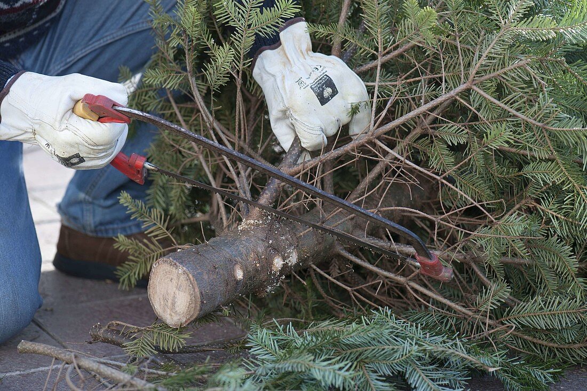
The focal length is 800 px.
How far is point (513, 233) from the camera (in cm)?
109.4
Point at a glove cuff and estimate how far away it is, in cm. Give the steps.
Pixel: (274, 40)
Edges: (251, 65), (301, 17)
Size in pixels = √((301 − 251)² + (65 − 17)²) = 69 px
Physical size ≈ 10.7 cm
Distance from the camera = focal length × physical size / size in pixels = 800 × 10.7 / 69 = 124.1 cm
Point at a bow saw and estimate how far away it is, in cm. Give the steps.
Pixel: (141, 170)
Edges: (73, 108), (452, 270)
Size in pixels = √((452 − 73)² + (270 − 108)²) = 412 px
Physical size ≈ 54.5 cm
Distance from the camera = focal length × physical size / size in pixels = 800 × 54.5 / 412 = 105.8 cm
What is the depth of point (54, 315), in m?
1.407
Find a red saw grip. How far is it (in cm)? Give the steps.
Pixel: (111, 116)
Edges: (87, 93), (144, 182)
Size in pixels = √((144 − 87)² + (182 − 93)²) = 106 px
Physical size ≈ 14.2 cm
Distance from the camera = focal length × physical size / size in pixels = 800 × 14.2 / 106 = 107.2 cm
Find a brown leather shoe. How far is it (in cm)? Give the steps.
Pixel: (90, 256)
Edges: (57, 249), (147, 278)
Size in pixels = √((147 − 57)² + (278 − 249)²) = 95 px
Physical size ≈ 18.7 cm
Distance from the camera = focal length × physical size / size in pixels = 800 × 18.7 / 95 = 157.5 cm
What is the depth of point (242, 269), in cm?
106.9
